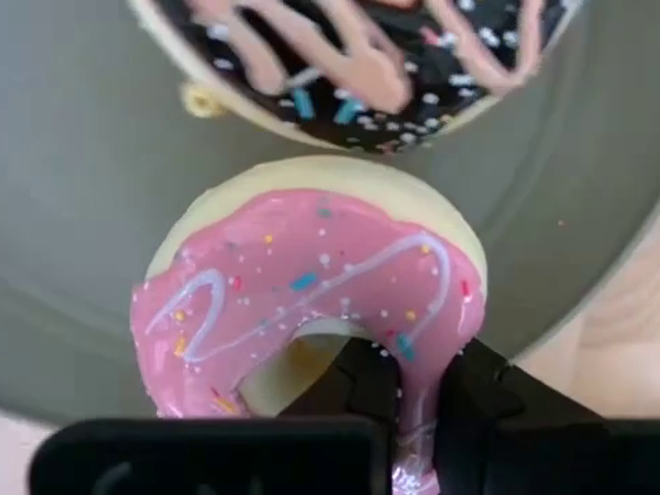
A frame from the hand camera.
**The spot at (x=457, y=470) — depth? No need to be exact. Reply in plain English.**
I'd estimate 0.07 m.

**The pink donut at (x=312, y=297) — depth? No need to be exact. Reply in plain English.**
I'd estimate 0.08 m.

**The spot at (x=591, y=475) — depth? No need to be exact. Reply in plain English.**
I'd estimate 0.04 m.

